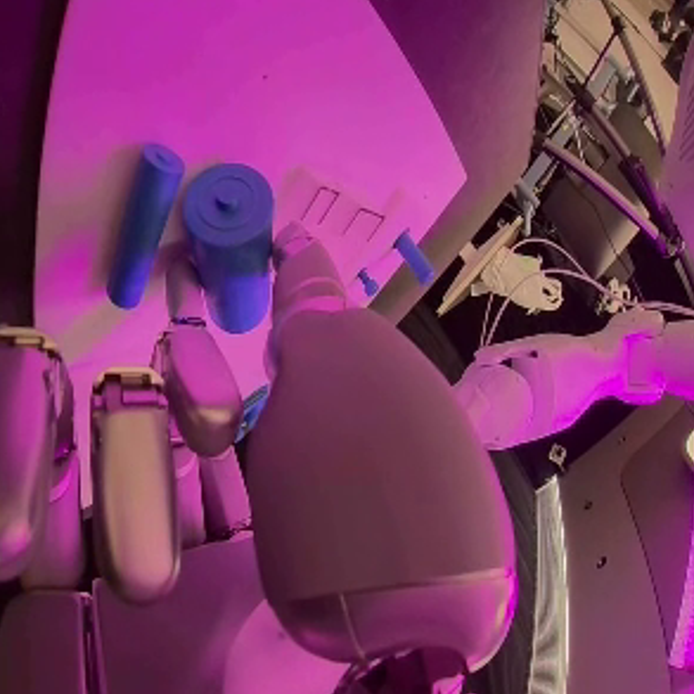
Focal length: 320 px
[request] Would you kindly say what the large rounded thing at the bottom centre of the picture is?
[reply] It is part of a robotic hand, at the base of its thumb.
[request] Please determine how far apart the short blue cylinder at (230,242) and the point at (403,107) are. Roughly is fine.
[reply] 129mm.
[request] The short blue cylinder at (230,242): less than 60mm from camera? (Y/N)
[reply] N.
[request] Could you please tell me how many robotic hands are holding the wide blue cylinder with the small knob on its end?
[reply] Just one
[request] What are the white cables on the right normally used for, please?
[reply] Carrying power or signals
